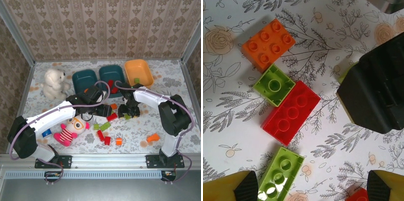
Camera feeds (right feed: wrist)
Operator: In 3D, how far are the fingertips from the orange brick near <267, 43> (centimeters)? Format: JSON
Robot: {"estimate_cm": 14.9}
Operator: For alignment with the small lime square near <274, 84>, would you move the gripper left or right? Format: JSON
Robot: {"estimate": "left"}
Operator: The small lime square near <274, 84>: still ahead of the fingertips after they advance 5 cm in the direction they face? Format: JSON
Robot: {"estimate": true}
